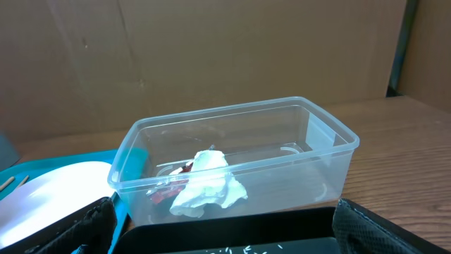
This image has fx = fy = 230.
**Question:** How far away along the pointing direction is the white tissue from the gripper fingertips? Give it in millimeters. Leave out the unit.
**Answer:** 156

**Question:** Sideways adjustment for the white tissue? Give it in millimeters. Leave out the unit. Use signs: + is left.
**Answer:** +11

